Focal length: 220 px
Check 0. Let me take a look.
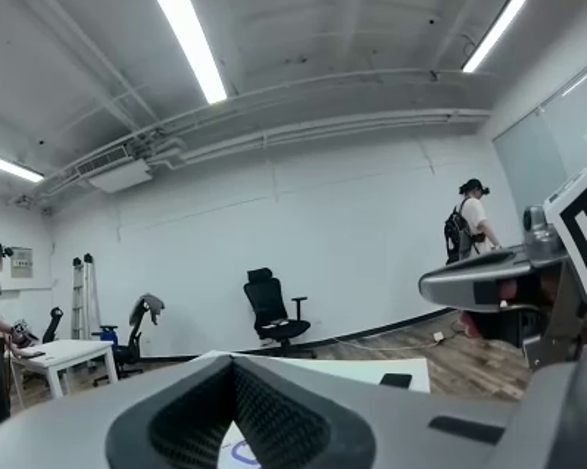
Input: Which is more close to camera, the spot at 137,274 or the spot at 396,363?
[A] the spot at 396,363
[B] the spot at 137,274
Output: A
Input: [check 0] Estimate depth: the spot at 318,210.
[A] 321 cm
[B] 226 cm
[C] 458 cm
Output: A
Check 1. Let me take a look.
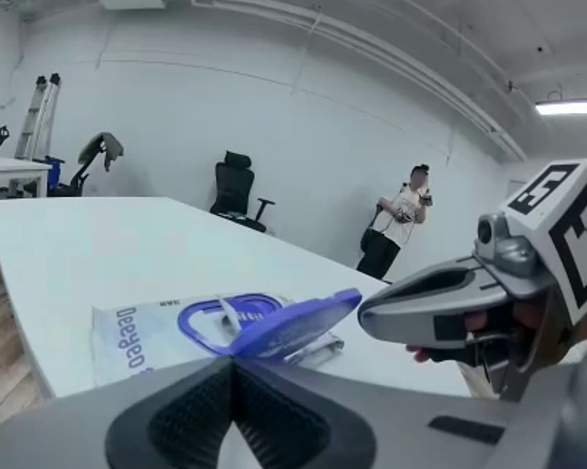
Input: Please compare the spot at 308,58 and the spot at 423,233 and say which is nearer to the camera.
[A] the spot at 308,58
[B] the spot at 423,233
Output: A
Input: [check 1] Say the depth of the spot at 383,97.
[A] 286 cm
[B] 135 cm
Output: A
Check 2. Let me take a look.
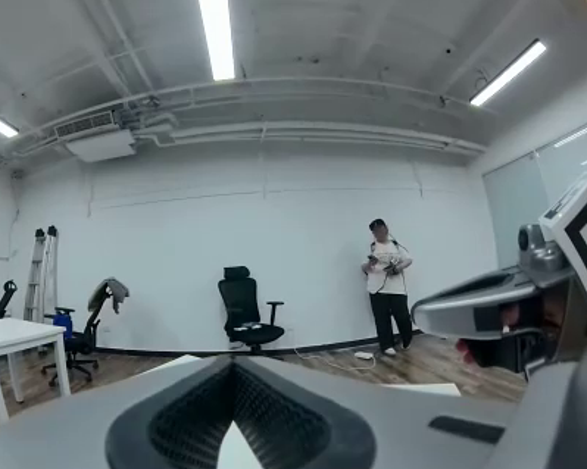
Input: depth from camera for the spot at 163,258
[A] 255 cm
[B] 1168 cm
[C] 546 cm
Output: A
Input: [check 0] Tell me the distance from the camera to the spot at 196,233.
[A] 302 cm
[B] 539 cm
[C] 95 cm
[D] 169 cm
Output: A
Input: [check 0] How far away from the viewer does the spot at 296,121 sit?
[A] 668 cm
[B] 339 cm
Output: B
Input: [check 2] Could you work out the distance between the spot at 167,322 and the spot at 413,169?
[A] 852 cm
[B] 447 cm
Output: B
